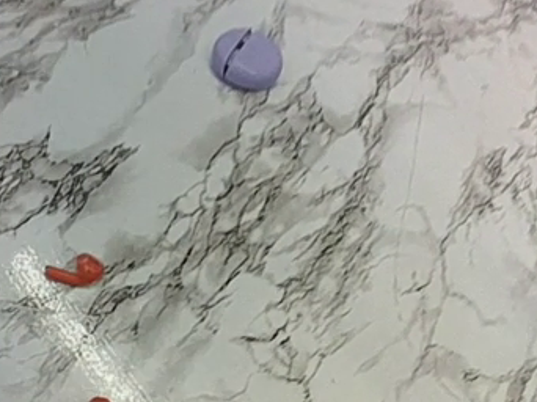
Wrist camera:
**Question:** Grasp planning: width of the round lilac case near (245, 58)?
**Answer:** 5.0 cm.

